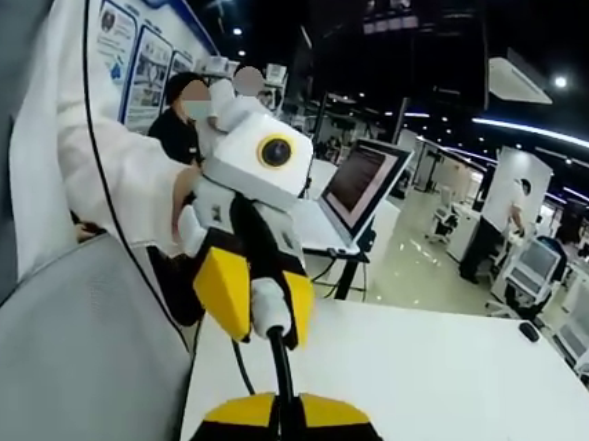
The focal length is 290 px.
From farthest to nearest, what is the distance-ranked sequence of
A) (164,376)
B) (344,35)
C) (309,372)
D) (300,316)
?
1. (344,35)
2. (309,372)
3. (164,376)
4. (300,316)

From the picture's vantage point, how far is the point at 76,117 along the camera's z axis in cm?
23.9

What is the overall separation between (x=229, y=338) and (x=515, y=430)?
62.3 centimetres

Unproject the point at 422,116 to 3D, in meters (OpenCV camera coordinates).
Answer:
(2.574, -2.207, 5.276)

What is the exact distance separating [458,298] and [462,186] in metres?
3.13

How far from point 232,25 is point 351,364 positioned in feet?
14.96

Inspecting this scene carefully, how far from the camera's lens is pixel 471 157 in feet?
16.54

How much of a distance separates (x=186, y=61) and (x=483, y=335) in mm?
3901

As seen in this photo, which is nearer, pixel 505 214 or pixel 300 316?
pixel 300 316

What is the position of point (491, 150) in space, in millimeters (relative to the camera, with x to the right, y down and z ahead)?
(3965, -1584, 4826)

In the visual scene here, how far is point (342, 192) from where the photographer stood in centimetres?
77.0

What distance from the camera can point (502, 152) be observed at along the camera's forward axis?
478.2 cm

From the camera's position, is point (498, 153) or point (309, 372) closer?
point (309, 372)

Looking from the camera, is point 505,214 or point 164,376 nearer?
point 164,376

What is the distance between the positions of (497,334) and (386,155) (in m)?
0.66

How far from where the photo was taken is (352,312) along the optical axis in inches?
25.77

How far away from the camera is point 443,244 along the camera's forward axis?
4.23 m

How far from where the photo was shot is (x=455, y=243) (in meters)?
3.79

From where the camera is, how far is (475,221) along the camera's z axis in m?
3.46

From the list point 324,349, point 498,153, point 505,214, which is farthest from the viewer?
point 498,153

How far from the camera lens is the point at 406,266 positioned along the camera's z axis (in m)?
3.11

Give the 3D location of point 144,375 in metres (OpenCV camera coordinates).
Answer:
(-0.184, 0.181, 0.281)

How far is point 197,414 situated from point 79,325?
210 mm
